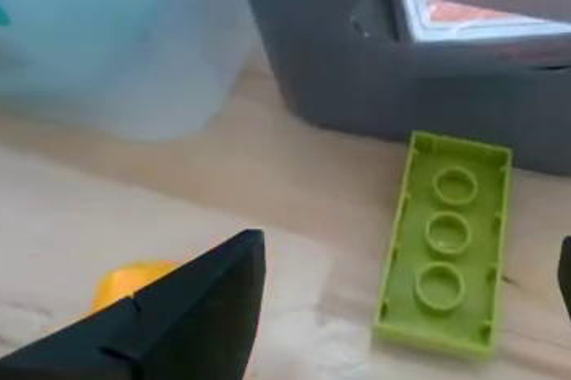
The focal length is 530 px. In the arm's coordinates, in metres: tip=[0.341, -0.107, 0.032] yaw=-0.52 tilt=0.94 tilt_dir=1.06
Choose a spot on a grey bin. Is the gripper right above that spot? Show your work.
Grey bin: pixel (497, 49)
Spot straight below the gripper: (405, 315)
Offset right in the picture ≈ 0.022 m
Offset up in the picture ≈ 0.054 m
Picture right, in the arm's axes = (cos(yaw), sin(yaw)) = (cos(-0.52), sin(-0.52)) = (0.868, -0.497)
Picture up, in the arm's axes = (-sin(yaw), cos(yaw)) = (0.497, 0.868)
Move = offset right × picture right + offset up × picture up = 0.022 × (0.868, -0.497) + 0.054 × (0.497, 0.868) = (0.046, 0.036) m
Target = tip + move = (0.341, -0.107) + (0.046, 0.036) = (0.387, -0.071) m
Length of the move = √(0.046² + 0.036²) = 0.058 m
Lined up (within 0.02 m)? 0.058 ≥ 0.02, so no
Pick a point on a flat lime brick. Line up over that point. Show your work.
Flat lime brick: pixel (446, 242)
Spot straight below the gripper: (405, 315)
Offset right in the picture ≈ 0.013 m
Offset up in the picture ≈ 0.022 m
Picture right, in the arm's axes = (cos(yaw), sin(yaw)) = (cos(-0.52), sin(-0.52)) = (0.868, -0.497)
Picture up, in the arm's axes = (-sin(yaw), cos(yaw)) = (0.497, 0.868)
Move = offset right × picture right + offset up × picture up = 0.013 × (0.868, -0.497) + 0.022 × (0.497, 0.868) = (0.022, 0.013) m
Target = tip + move = (0.341, -0.107) + (0.022, 0.013) = (0.363, -0.094) m
Length of the move = √(0.022² + 0.013²) = 0.026 m
Already lined up (within 0.02 m)? 0.026 ≥ 0.02, so no
